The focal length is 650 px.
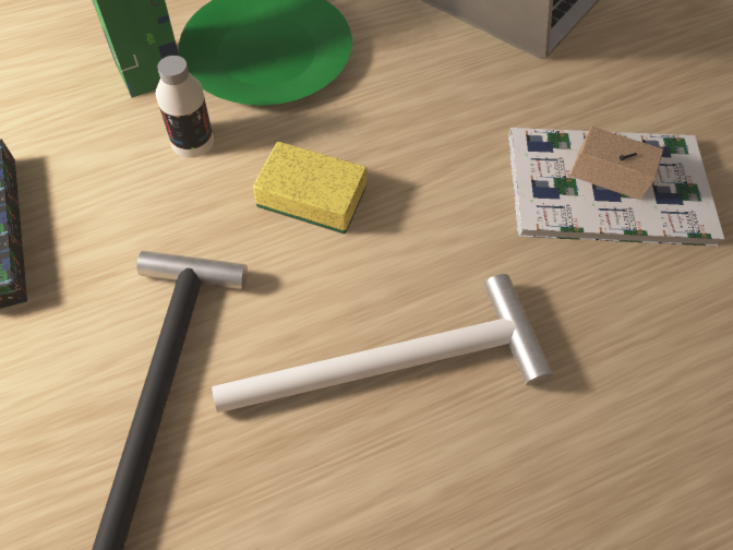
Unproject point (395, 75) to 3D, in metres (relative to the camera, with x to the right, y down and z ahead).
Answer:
(0.036, -0.254, 0.839)

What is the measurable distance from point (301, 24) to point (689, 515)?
717mm

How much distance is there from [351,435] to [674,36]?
691 mm

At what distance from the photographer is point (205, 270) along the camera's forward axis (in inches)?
25.78

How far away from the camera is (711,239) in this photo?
72.0 centimetres

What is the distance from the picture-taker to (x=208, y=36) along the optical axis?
2.788 ft

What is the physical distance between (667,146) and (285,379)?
0.517 meters

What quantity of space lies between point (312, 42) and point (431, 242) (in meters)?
0.339

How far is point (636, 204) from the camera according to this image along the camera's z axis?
2.406ft

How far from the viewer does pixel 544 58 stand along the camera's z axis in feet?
2.824

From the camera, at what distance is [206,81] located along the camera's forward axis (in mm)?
801

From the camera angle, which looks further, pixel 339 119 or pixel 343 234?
pixel 339 119

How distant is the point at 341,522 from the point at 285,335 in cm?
18.5

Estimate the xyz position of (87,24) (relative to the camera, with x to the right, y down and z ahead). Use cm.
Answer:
(-37.9, -34.1, 86.7)

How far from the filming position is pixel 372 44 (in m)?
0.867

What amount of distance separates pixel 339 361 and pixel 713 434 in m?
0.350

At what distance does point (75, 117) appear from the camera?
0.783 m

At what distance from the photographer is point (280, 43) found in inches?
33.71

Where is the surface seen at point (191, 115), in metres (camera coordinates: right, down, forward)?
(-0.191, -0.175, 0.703)

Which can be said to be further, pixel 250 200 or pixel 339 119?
pixel 339 119
